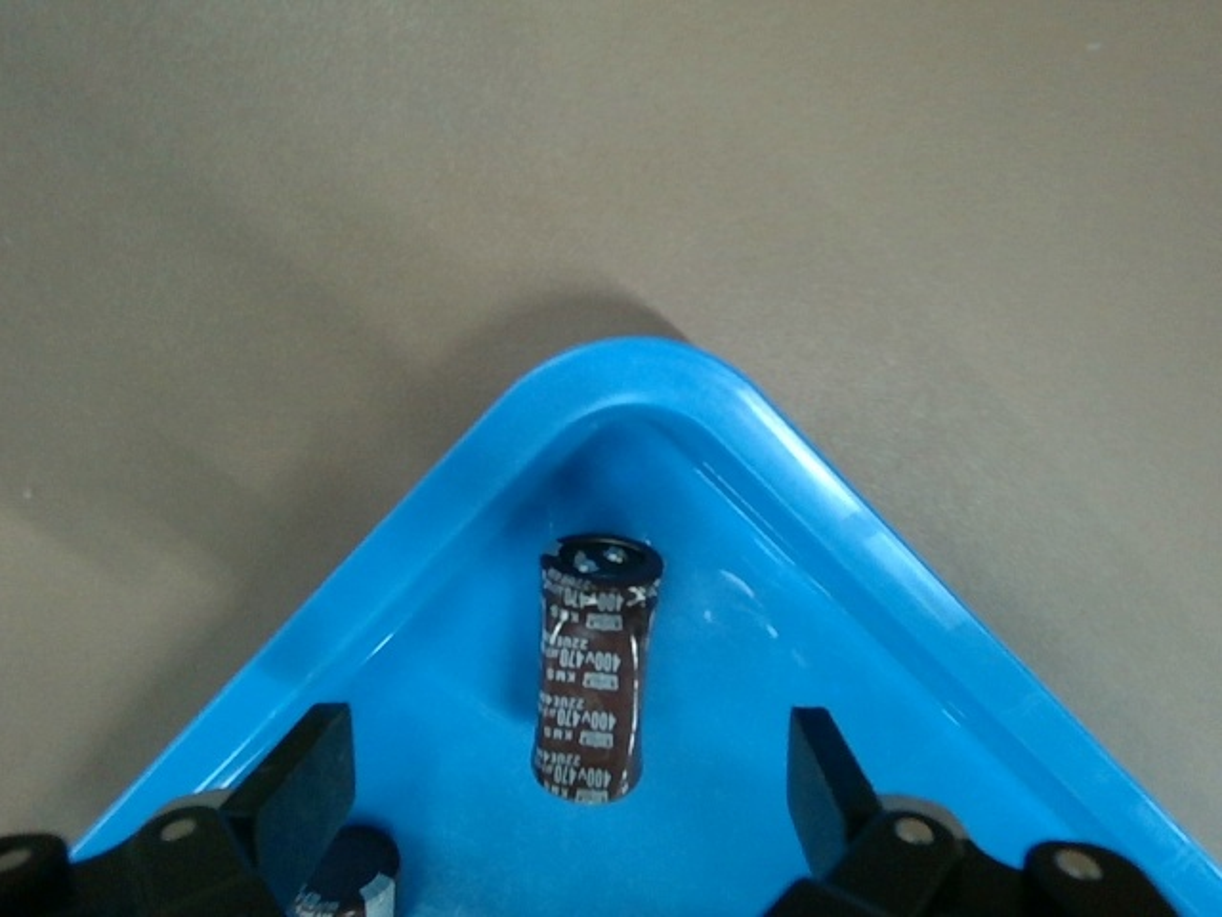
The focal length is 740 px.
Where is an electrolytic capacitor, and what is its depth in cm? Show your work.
Pixel: (594, 669)
Opposite edges: (592, 803), (602, 536)
Size in pixels = sqrt((602 - 592)^2 + (803 - 536)^2) = 267 px
Physical size ≈ 6.5 cm
Depth = focal length * physical size / size in pixels = 740 * 6.5 / 267 = 18.0 cm
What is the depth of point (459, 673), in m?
0.201
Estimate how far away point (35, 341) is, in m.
0.172
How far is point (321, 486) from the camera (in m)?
0.185
